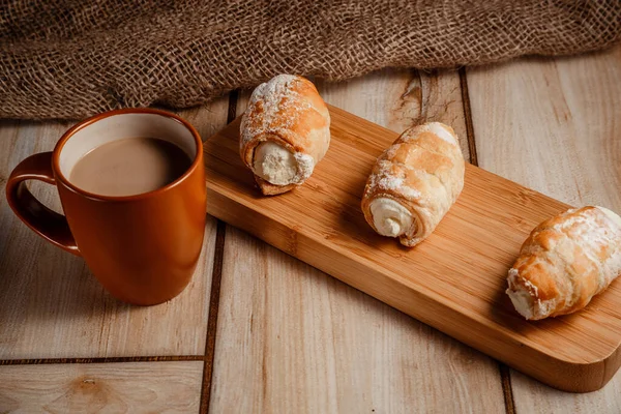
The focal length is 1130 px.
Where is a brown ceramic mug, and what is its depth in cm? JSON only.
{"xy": [122, 225], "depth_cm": 61.2}
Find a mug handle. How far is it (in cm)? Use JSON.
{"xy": [34, 207], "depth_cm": 65.5}
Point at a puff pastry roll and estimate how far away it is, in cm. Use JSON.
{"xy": [414, 183], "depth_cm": 66.4}
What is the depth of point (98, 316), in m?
0.681
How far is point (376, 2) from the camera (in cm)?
84.4
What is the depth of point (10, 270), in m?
0.705
